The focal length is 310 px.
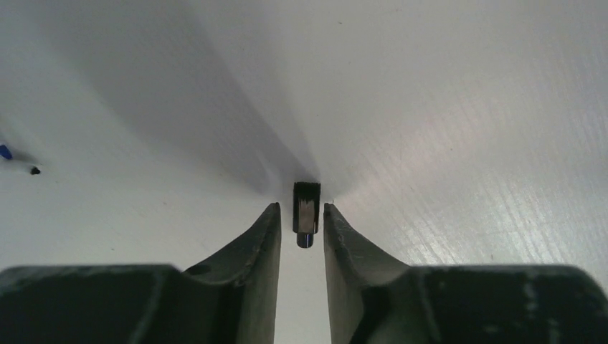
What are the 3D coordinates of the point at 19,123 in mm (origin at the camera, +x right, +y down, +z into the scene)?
(-134, -23, 143)

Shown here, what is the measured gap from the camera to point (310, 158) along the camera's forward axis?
5.79 inches

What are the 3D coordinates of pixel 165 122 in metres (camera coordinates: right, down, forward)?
(-0.065, -0.023, 0.141)

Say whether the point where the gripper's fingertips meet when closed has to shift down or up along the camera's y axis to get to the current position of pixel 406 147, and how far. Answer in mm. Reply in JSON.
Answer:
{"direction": "up", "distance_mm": 29}

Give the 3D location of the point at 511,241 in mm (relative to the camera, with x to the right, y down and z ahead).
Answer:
(111, 37, 165)

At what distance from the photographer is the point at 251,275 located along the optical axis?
2.72 inches

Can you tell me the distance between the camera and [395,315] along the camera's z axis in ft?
0.15

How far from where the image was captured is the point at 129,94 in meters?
0.14

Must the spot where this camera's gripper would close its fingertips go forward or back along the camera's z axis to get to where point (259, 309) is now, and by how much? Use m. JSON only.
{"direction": "back", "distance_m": 0.069}

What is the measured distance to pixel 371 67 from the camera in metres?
0.13

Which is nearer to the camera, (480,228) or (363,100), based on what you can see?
(363,100)

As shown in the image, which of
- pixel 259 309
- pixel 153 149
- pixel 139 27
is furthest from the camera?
pixel 153 149

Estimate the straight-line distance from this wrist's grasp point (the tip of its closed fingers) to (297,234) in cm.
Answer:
1.6

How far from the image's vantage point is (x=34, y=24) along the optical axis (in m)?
0.12

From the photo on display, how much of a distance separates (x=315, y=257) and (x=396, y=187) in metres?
0.06

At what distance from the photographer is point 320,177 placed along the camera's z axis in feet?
0.50

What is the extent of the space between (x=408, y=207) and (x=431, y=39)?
0.259ft

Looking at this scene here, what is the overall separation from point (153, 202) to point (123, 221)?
0.02 metres

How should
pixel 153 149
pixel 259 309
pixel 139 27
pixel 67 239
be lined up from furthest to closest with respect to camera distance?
pixel 67 239 → pixel 153 149 → pixel 139 27 → pixel 259 309

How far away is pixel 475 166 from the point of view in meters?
0.15

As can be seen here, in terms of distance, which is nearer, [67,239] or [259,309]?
[259,309]

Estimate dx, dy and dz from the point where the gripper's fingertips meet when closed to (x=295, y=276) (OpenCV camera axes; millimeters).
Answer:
(-4, 43, 29)

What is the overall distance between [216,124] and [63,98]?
69 millimetres

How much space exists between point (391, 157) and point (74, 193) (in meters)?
0.16

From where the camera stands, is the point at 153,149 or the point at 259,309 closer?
the point at 259,309

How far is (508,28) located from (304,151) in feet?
0.32

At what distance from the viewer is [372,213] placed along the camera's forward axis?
0.16 metres
